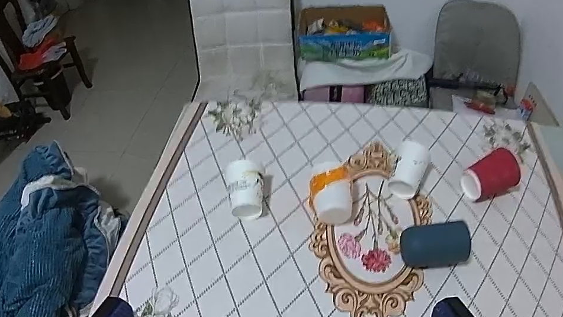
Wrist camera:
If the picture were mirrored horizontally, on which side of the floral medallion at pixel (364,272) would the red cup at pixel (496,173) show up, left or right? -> left
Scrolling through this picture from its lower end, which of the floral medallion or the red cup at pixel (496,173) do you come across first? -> the floral medallion
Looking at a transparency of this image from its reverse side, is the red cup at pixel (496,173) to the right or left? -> left
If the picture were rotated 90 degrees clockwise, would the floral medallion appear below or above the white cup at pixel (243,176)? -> below
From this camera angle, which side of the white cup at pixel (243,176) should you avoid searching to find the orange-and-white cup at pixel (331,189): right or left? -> left
